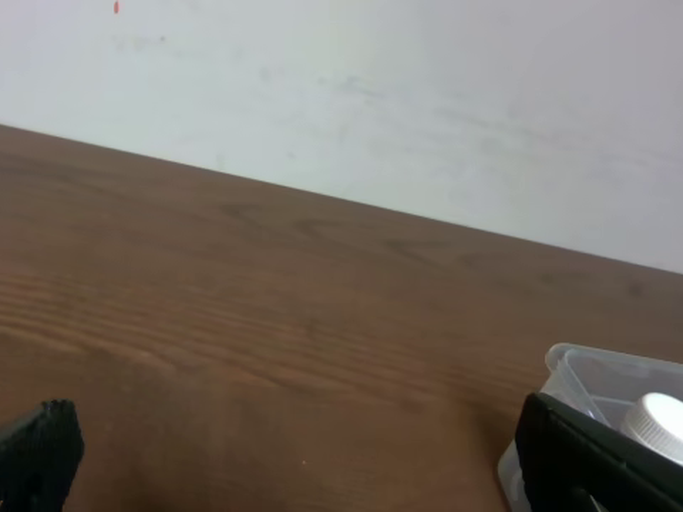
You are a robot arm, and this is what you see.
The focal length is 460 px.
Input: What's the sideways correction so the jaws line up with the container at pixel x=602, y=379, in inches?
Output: 7.6 inches to the right
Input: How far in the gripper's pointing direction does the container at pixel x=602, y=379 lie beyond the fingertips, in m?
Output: 0.147 metres
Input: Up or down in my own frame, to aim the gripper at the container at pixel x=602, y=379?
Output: down
